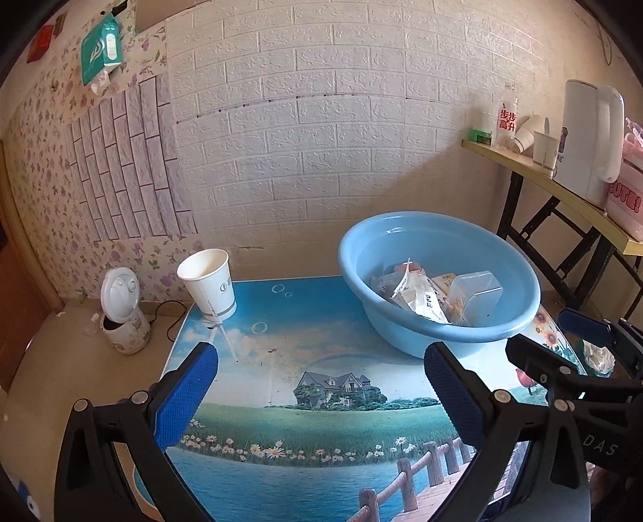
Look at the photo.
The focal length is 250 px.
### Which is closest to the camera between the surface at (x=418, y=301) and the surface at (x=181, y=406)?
The surface at (x=181, y=406) is closest.

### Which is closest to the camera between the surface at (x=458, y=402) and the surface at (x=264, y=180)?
The surface at (x=458, y=402) is closest.

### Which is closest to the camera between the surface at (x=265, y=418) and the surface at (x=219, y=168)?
The surface at (x=265, y=418) is closest.

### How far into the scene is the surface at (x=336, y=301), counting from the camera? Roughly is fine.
Roughly 0.34m.

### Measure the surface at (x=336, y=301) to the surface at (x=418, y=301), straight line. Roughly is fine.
Straight line: 0.16m.

